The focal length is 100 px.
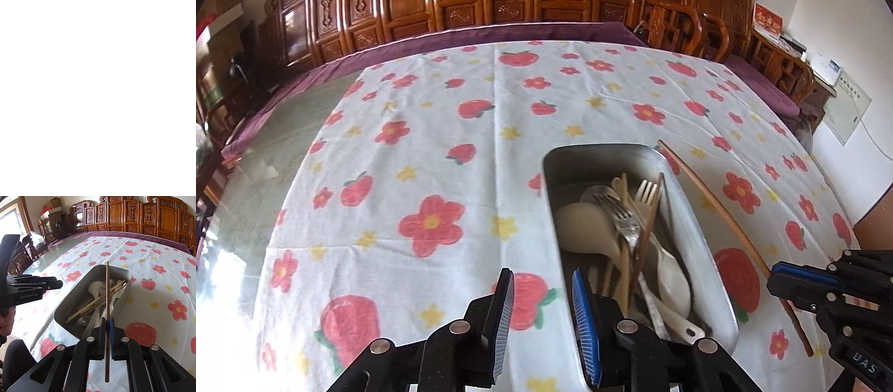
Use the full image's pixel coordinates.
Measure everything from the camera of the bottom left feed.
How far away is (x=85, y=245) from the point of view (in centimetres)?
58.3

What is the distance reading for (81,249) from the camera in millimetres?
552

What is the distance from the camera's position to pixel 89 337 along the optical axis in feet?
0.263

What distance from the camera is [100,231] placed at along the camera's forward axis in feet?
4.126

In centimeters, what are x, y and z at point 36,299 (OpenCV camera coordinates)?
(-9.3, 0.7, 12.1)

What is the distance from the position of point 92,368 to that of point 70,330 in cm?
11.0

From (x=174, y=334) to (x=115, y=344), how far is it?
19.1 cm

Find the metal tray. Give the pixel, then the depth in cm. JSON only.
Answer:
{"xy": [120, 270], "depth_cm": 25.9}

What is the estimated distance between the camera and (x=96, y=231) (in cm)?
124.4

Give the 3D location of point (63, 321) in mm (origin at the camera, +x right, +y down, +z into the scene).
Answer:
(-91, 70, 229)

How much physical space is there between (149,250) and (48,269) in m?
0.564

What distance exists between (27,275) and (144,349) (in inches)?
9.64

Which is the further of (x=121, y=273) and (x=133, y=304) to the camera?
(x=121, y=273)

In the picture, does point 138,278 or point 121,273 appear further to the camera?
point 138,278

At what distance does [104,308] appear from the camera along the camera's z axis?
0.754 feet

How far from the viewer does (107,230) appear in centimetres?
120.1

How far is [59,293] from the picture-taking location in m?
0.324

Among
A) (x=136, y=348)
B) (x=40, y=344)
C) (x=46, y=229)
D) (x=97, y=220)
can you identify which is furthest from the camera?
(x=46, y=229)
